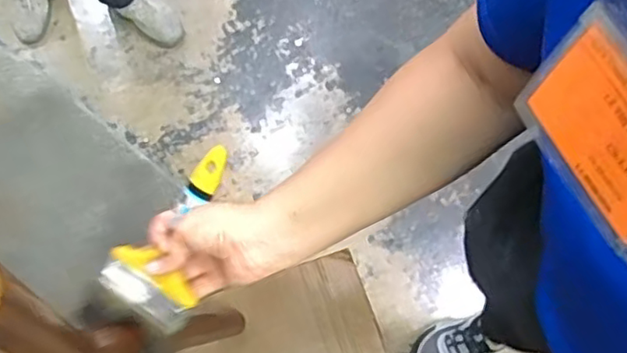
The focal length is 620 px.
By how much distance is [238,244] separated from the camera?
51.9 centimetres

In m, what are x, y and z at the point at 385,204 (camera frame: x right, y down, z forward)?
(0.058, 0.023, 0.502)

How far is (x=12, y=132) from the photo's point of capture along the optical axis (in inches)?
41.19

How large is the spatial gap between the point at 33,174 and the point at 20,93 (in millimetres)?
168

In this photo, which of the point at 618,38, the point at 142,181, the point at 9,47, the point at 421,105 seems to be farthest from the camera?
the point at 9,47

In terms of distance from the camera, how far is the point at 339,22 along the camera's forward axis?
5.242ft

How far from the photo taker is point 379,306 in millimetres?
1390

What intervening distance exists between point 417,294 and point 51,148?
82.8cm

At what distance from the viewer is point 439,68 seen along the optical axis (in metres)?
0.455

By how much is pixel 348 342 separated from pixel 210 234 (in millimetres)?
523

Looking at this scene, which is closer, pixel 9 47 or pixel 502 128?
pixel 502 128

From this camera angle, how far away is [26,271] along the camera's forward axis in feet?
3.105

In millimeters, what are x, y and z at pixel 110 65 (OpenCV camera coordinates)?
(-525, -288, 1586)

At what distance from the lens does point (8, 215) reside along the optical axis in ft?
3.185

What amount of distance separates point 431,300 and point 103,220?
0.738m

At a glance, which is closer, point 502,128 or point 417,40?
point 502,128

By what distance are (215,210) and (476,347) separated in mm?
896

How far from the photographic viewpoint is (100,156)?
42.29 inches

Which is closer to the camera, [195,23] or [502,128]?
[502,128]

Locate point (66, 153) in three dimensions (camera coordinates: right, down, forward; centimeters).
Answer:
(-42.9, -4.1, 106.1)

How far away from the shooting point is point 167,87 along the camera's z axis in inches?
61.41

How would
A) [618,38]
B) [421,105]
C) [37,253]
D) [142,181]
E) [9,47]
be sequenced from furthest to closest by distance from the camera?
[9,47], [142,181], [37,253], [421,105], [618,38]

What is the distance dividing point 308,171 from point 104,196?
636 millimetres
